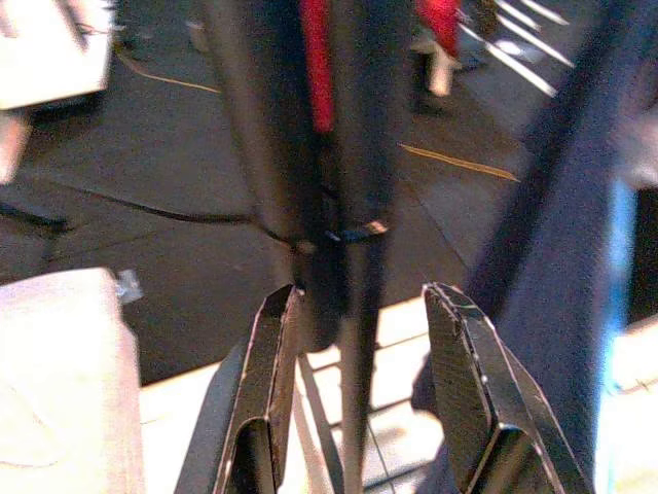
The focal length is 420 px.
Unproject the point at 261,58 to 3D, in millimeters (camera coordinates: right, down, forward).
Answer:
(-11, -31, 69)

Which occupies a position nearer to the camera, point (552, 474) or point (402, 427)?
point (552, 474)

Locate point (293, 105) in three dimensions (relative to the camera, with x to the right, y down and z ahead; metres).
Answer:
(-0.006, -0.025, 0.075)

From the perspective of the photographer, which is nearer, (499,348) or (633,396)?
(499,348)

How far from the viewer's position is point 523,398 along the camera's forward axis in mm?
69

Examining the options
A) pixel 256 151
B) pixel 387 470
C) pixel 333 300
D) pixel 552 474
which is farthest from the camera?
pixel 387 470

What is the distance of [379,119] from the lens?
0.077 meters

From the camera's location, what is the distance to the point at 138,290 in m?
1.039

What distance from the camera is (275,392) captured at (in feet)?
0.234

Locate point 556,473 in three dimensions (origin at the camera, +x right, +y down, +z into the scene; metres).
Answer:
(0.035, 0.035, 0.061)

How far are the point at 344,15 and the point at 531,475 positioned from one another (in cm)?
8.0

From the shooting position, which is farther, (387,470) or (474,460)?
(387,470)

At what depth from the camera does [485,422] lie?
68 mm

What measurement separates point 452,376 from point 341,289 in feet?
0.141

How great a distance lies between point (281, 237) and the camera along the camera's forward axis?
0.336 ft

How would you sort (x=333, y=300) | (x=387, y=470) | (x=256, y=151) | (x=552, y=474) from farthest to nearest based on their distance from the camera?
1. (x=387, y=470)
2. (x=333, y=300)
3. (x=256, y=151)
4. (x=552, y=474)

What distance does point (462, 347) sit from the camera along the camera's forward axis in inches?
3.21

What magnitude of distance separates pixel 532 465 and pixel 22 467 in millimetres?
587

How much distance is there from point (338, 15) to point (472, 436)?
7.6cm

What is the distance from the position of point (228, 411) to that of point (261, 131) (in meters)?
0.051

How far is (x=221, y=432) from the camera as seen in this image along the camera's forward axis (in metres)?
0.065

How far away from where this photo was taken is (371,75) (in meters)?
0.071
